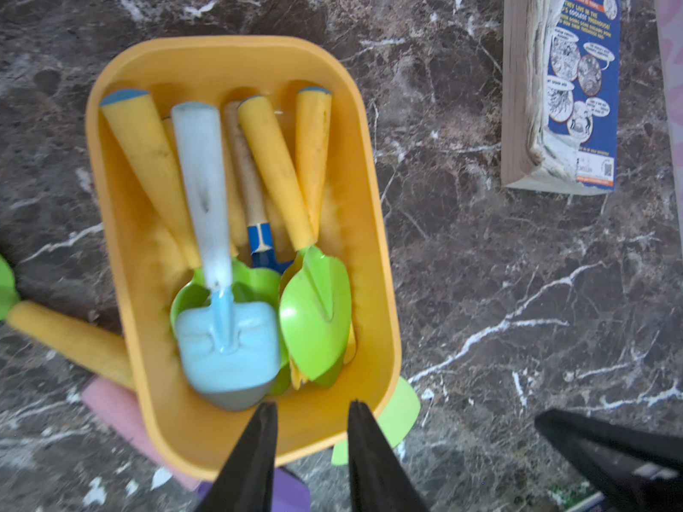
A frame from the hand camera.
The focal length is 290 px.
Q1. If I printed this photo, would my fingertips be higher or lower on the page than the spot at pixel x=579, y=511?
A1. The fingertips are higher in the photo.

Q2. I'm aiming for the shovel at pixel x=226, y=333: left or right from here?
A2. For the shovel at pixel x=226, y=333, it's left.

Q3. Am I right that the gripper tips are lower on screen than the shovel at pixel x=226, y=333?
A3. Yes.

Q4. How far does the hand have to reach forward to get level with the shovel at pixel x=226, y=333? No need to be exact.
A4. Estimated 9 cm.

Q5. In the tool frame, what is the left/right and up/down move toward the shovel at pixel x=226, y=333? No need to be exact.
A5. Move 6 cm to the left and 4 cm down.

